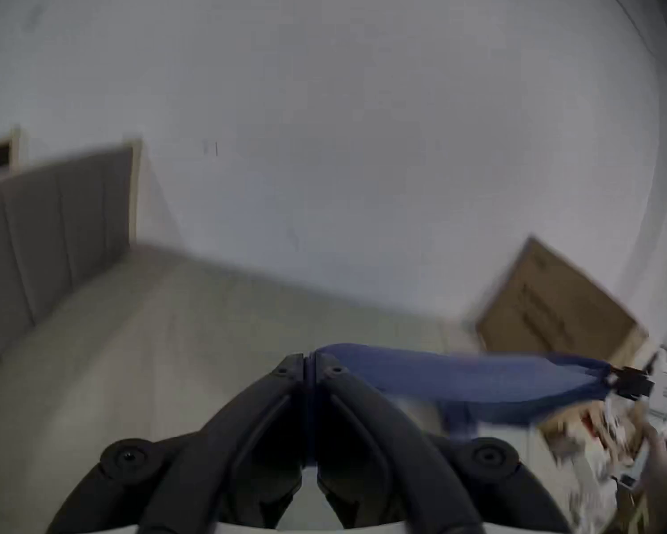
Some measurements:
Please tell me whether the surface at <444, 343> or the surface at <203, 420> is farther from the camera. Tell me briefly. -> the surface at <444, 343>
Please tell me whether the surface at <356, 196> or the surface at <485, 333> is farther from the camera. Tell me briefly. -> the surface at <485, 333>
Please tell me whether the surface at <91, 232> or the surface at <301, 247> is farther from the camera. Tell me briefly. -> the surface at <301, 247>
